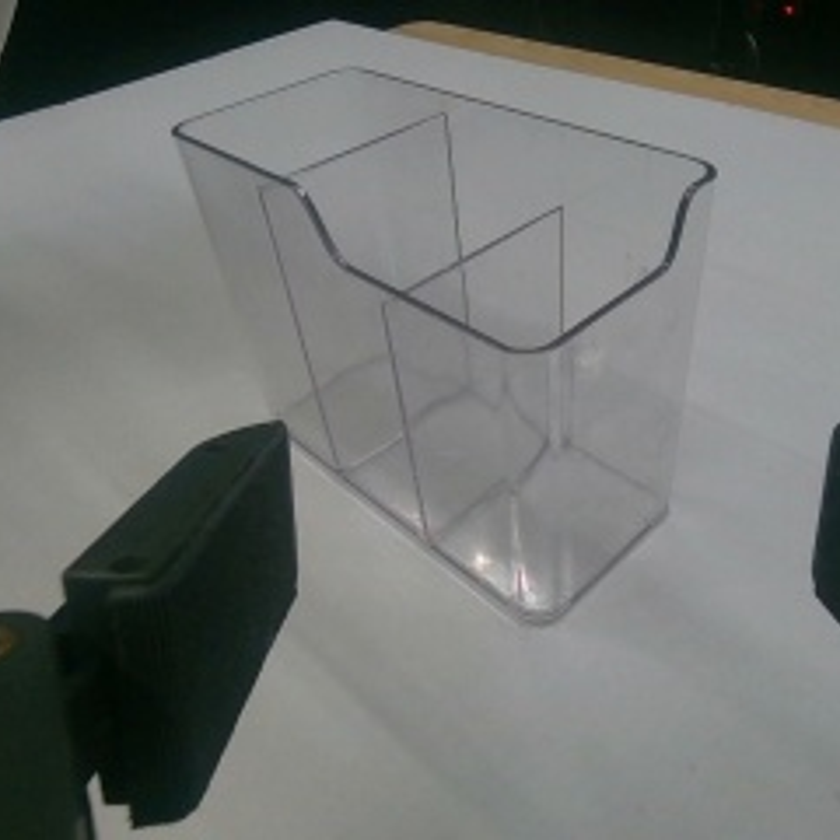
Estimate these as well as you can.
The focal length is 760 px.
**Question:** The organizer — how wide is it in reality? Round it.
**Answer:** roughly 5 in

